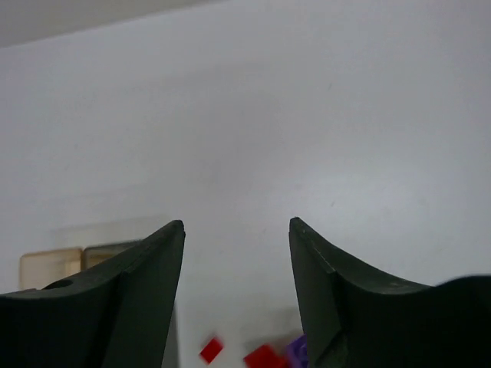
Operator: Do you need to move left to be aligned with the red block located at (213, 346)?
1: No
2: Yes
Robot: 2: Yes
